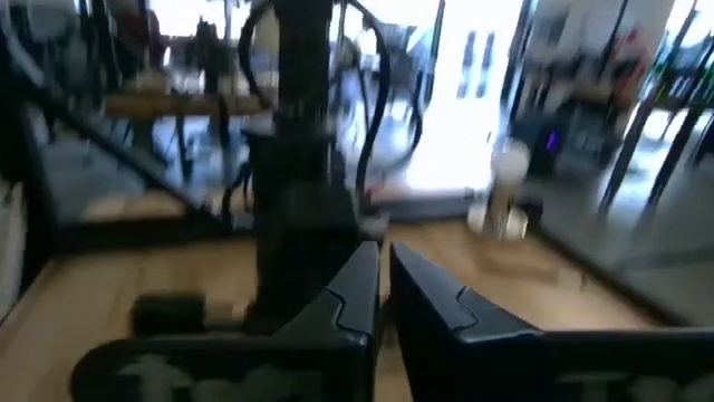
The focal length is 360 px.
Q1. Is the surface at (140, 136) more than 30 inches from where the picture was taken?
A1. yes

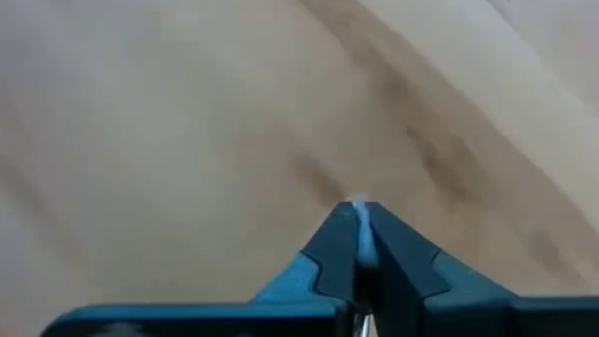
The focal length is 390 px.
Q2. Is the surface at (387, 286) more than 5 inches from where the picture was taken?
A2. no

